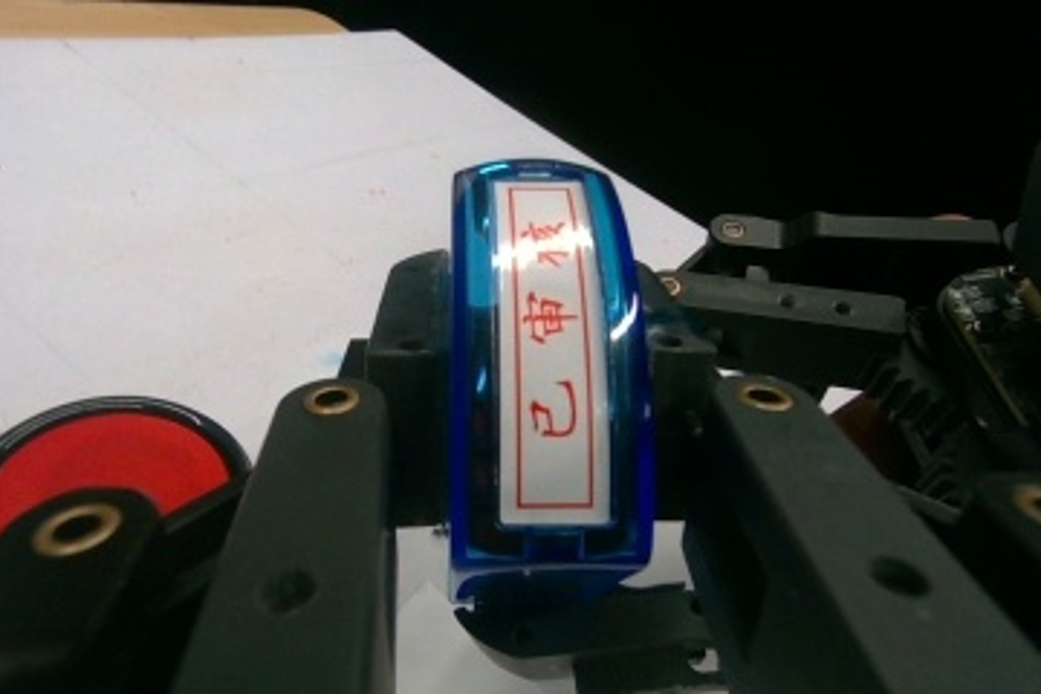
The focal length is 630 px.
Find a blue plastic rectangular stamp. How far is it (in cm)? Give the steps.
Pixel: (547, 365)
Edge pixels: (452, 381), (646, 381)
Apparent span = 646 - 452 = 194 px
True span ≈ 2.5 cm
Distance = focal length * true span / apparent span = 630 * 2.5 / 194 = 8.1 cm
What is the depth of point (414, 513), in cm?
8.7
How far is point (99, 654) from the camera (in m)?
0.049
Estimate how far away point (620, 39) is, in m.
0.584
